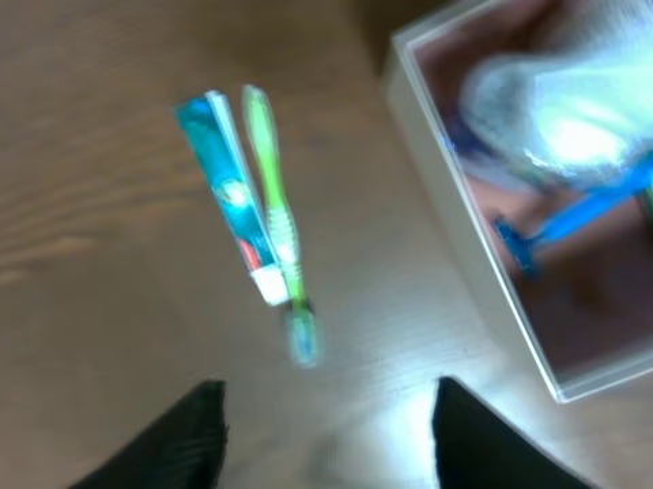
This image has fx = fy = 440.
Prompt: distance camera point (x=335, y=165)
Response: About 30.2 cm

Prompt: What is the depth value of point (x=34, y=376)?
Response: About 32.5 cm

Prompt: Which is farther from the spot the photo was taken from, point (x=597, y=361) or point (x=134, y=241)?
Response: Point (x=134, y=241)

